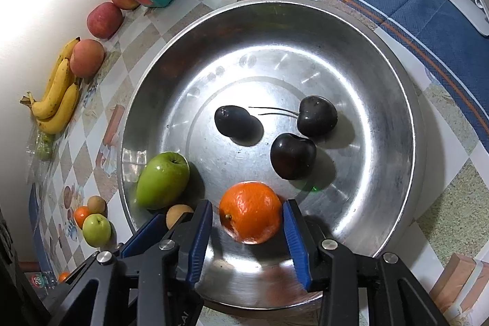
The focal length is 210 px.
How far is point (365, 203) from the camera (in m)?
0.116
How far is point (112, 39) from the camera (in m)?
0.302
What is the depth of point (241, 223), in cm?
11.3
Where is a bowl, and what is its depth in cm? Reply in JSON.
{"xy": [409, 107], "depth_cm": 8.9}
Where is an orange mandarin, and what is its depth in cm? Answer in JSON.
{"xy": [251, 212], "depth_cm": 11.3}
